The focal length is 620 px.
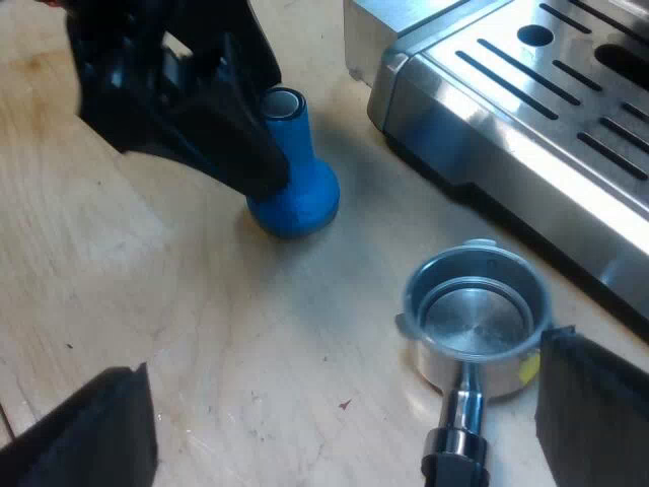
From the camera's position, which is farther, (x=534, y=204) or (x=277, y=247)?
(x=277, y=247)

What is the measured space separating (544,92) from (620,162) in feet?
0.17

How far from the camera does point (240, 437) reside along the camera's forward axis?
26.7 centimetres

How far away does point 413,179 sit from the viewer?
0.35m

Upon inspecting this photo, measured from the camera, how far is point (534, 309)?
0.26m

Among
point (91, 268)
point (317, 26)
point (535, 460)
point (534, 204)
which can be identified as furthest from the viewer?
point (317, 26)

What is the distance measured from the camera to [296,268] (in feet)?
1.04

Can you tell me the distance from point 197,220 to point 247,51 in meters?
0.09

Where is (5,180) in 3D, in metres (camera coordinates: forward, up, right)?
(0.366, 0.043, -0.192)

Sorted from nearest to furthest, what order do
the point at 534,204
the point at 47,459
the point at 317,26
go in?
the point at 47,459 < the point at 534,204 < the point at 317,26

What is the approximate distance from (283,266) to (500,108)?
0.431 ft

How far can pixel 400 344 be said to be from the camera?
28.9 cm

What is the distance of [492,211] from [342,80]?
0.456 ft

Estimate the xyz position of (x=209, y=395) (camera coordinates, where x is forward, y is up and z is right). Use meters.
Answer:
(0.279, -0.063, -0.056)

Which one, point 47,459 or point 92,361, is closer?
point 47,459

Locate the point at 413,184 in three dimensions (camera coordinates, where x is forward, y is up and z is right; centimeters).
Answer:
(34.6, 3.9, 4.5)

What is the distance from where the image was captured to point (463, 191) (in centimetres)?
34.0

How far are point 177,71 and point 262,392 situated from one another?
0.14 meters

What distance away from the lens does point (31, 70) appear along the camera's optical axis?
0.43m

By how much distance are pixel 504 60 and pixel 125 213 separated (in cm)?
21.8

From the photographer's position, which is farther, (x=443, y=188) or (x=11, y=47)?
(x=11, y=47)

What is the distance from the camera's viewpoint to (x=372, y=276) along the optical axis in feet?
1.02

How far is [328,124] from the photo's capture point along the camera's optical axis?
379 millimetres
